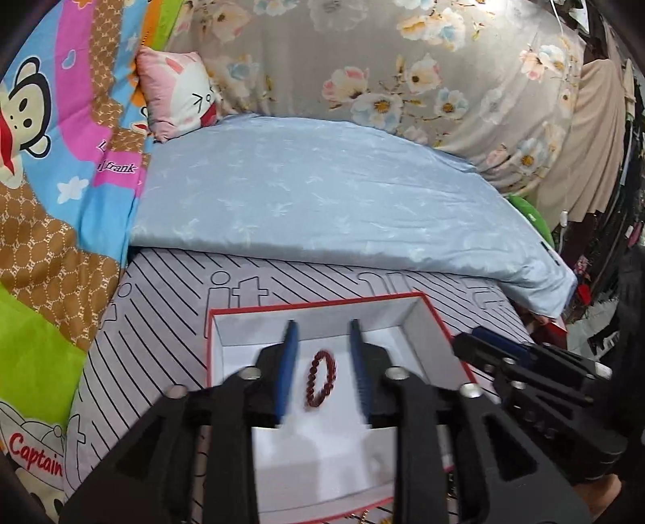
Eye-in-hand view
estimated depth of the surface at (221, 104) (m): 0.818
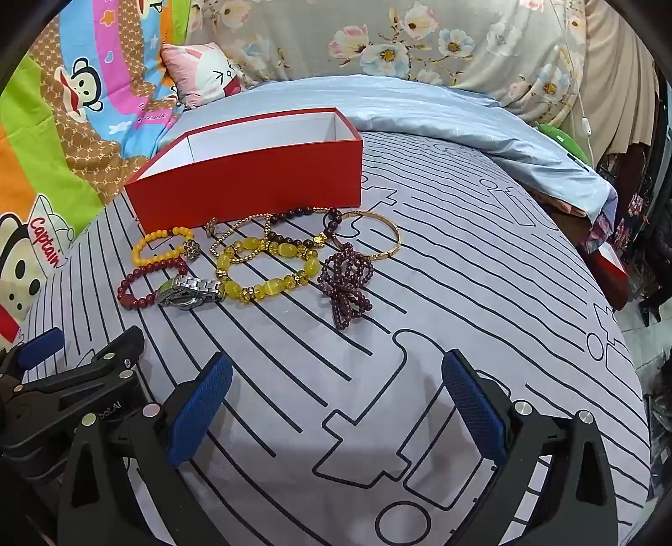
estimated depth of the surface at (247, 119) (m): 0.302
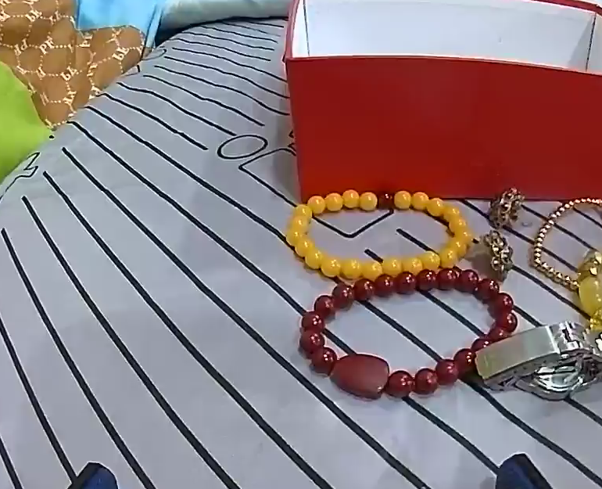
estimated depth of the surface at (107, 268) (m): 0.188
